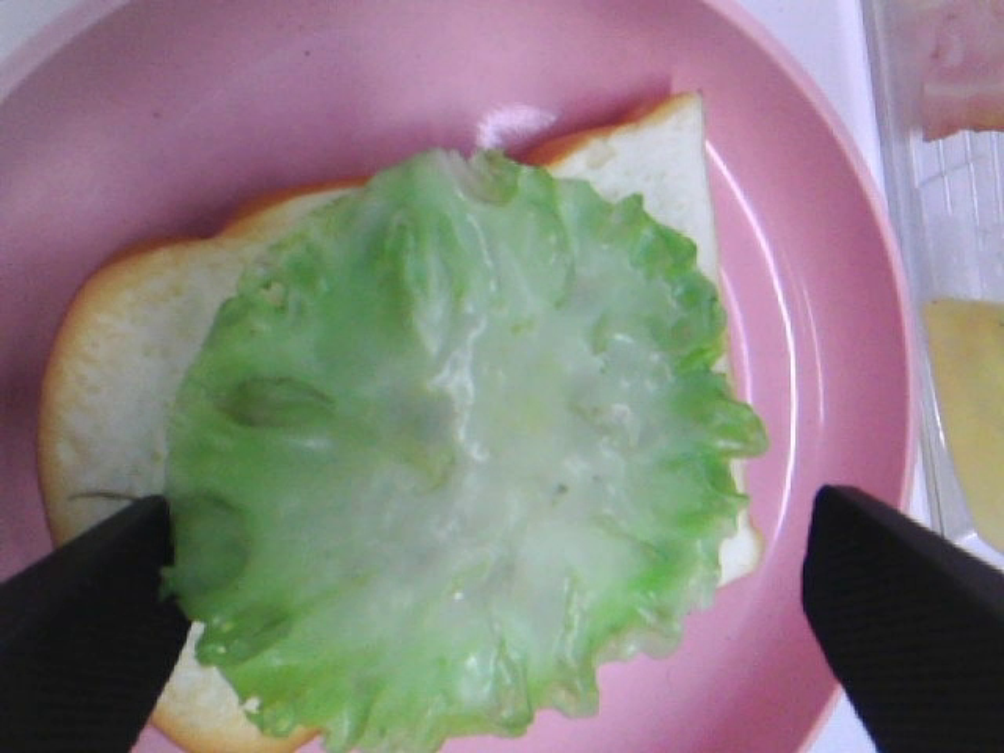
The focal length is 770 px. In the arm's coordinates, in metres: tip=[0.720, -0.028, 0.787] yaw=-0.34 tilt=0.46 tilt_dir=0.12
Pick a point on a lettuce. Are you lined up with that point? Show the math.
Lettuce: pixel (458, 430)
Where the gripper would land: (456, 505)
Offset right in the picture ≈ 0.001 m
Offset up in the picture ≈ 0.013 m
Picture right, in the arm's axes = (cos(yaw), sin(yaw)) = (cos(-0.34), sin(-0.34)) = (0.943, -0.333)
Picture up, in the arm's axes = (-sin(yaw), cos(yaw)) = (0.333, 0.943)
Move = offset right × picture right + offset up × picture up = 0.001 × (0.943, -0.333) + 0.013 × (0.333, 0.943) = (0.005, 0.012) m
Target = tip + move = (0.720, -0.028) + (0.005, 0.012) = (0.725, -0.016) m
Distance to move = √(0.005² + 0.012²) = 0.013 m
Lined up (within 0.02 m)? 0.013 < 0.02, so yes
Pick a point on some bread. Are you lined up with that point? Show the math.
Bread: pixel (137, 322)
Where the gripper would land: (456, 505)
Offset right in the picture ≈ -0.049 m
Offset up in the picture ≈ 0.033 m
Picture right, in the arm's axes = (cos(yaw), sin(yaw)) = (cos(-0.34), sin(-0.34)) = (0.943, -0.333)
Picture up, in the arm's axes = (-sin(yaw), cos(yaw)) = (0.333, 0.943)
Move = offset right × picture right + offset up × picture up = -0.049 × (0.943, -0.333) + 0.033 × (0.333, 0.943) = (-0.035, 0.047) m
Target = tip + move = (0.720, -0.028) + (-0.035, 0.047) = (0.685, 0.019) m
Distance to move = √((-0.035)² + 0.047²) = 0.059 m
Lined up (within 0.02 m)? 0.059 ≥ 0.02, so no
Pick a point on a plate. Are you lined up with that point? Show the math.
Plate: pixel (154, 113)
Where the gripper would land: (456, 505)
Offset right in the picture ≈ -0.044 m
Offset up in the picture ≈ 0.065 m
Picture right, in the arm's axes = (cos(yaw), sin(yaw)) = (cos(-0.34), sin(-0.34)) = (0.943, -0.333)
Picture up, in the arm's axes = (-sin(yaw), cos(yaw)) = (0.333, 0.943)
Move = offset right × picture right + offset up × picture up = -0.044 × (0.943, -0.333) + 0.065 × (0.333, 0.943) = (-0.020, 0.076) m
Target = tip + move = (0.720, -0.028) + (-0.020, 0.076) = (0.700, 0.048) m
Distance to move = √((-0.020)² + 0.076²) = 0.079 m
Lined up (within 0.02 m)? 0.079 ≥ 0.02, so no
